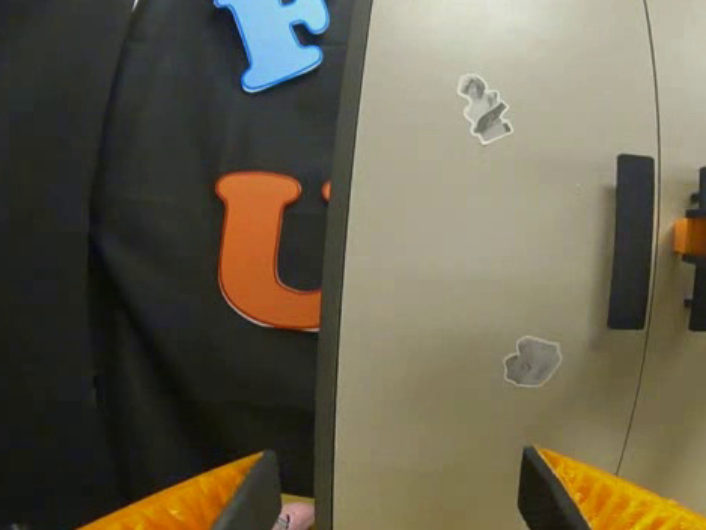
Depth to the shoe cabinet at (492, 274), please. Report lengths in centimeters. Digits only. 35.4
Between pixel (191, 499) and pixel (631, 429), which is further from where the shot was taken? pixel (631, 429)
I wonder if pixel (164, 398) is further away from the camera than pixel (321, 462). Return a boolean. true
